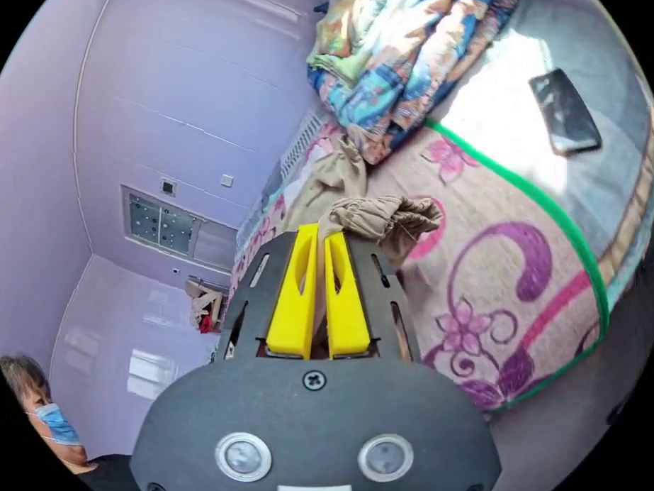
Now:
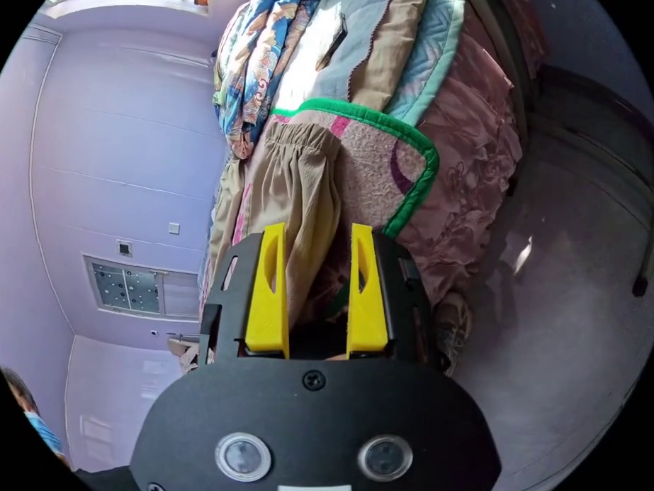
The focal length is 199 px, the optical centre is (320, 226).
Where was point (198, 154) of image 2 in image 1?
[273, 111]
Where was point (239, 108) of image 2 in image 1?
[393, 103]
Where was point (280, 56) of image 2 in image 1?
[459, 59]
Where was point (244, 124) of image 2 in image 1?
[391, 125]
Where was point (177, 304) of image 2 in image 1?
[208, 251]
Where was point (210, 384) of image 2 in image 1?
on the gripper
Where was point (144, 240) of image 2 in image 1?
[192, 185]
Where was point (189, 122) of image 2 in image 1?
[271, 74]
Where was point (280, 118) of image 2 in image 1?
[453, 147]
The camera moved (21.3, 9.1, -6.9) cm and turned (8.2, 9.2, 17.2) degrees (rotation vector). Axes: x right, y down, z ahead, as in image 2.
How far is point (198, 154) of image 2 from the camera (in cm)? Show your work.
Same point in image 1: (273, 111)
Lens distortion: too large to triangulate
Estimated depth: about 128.1 cm
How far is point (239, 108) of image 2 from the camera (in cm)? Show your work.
Same point in image 1: (393, 103)
Lens distortion: too large to triangulate
Estimated depth: about 41.8 cm
